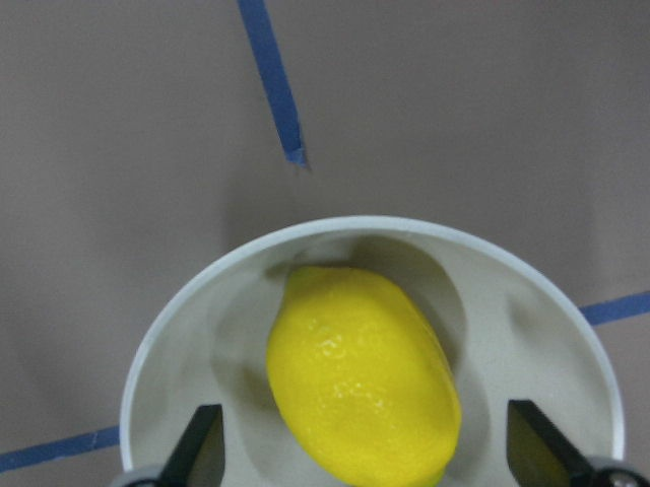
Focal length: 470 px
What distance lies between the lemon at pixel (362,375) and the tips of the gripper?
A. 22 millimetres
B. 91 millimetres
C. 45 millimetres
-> A
